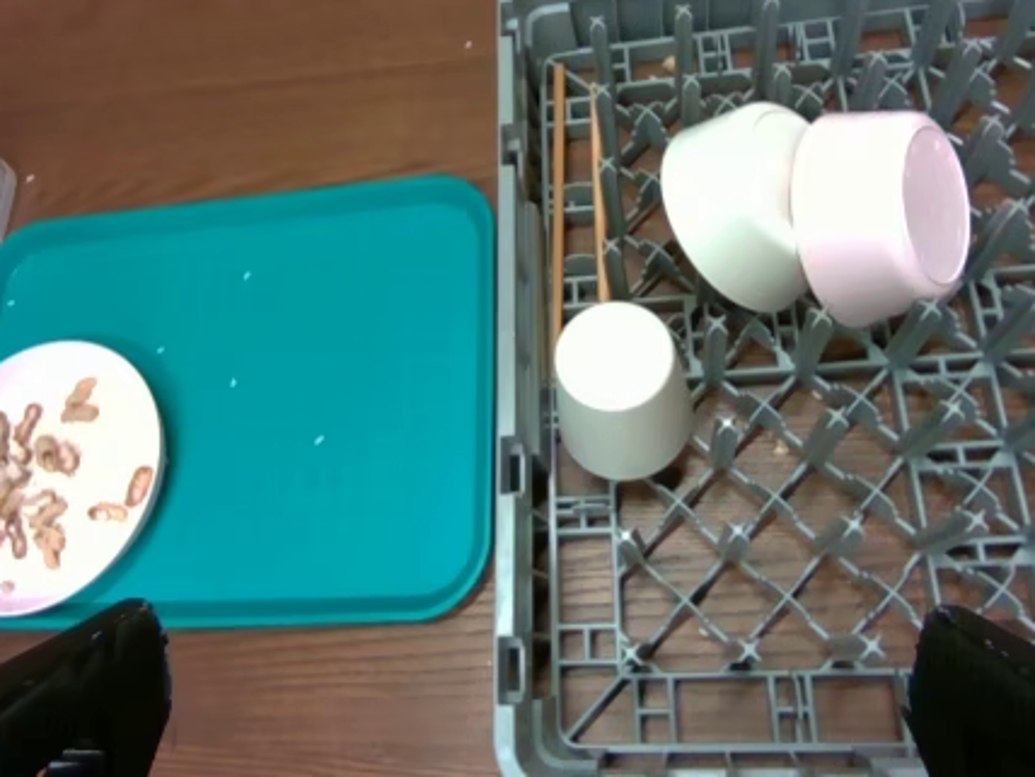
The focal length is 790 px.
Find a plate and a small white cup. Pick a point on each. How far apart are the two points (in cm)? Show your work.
Plate: pixel (3, 586), depth ≈ 51.7 cm
Small white cup: pixel (622, 395), depth ≈ 36.1 cm
Offset in the image plane ≈ 41.7 cm
Depth offset = 51.7 - 36.1 = 15.6 cm
Straight-line distance = √(offset in the image plane² + depth offset²) = √(41.7² + 15.6²) = 44.5 cm
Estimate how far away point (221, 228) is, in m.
0.595
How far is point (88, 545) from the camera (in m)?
0.516
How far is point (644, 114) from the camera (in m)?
0.526
